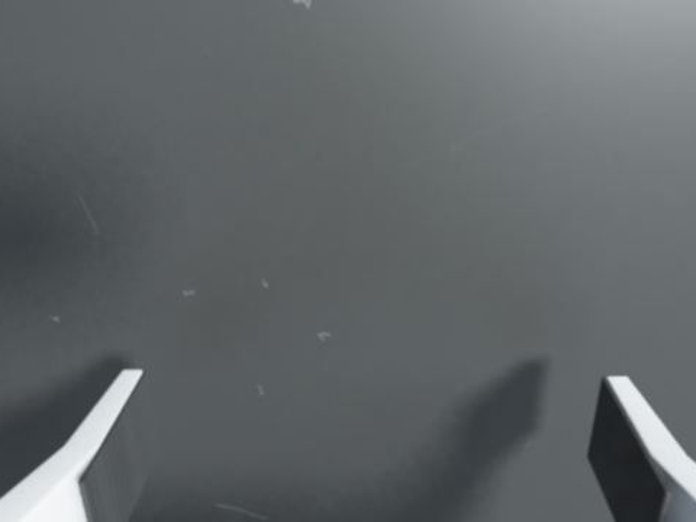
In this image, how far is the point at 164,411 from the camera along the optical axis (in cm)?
15.9

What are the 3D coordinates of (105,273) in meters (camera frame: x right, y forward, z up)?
(-0.054, 0.144, -0.003)

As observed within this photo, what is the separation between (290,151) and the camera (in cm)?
13.1

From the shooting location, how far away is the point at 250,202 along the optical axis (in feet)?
0.447

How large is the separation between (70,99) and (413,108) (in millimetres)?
68

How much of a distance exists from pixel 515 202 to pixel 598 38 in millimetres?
35

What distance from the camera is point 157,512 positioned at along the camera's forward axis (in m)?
0.173

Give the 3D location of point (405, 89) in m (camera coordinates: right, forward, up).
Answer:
(0.011, 0.125, 0.034)

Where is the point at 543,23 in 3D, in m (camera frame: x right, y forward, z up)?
(0.037, 0.120, 0.045)

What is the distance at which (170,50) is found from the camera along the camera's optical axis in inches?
4.88

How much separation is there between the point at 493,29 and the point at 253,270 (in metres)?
0.071

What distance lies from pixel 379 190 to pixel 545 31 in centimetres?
4.5

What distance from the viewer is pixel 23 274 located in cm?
14.5

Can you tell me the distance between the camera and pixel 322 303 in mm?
146

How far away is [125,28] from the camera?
12.3cm

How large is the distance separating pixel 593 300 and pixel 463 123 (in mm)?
51

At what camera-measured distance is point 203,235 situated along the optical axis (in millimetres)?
140

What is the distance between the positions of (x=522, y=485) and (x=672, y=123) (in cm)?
9.7
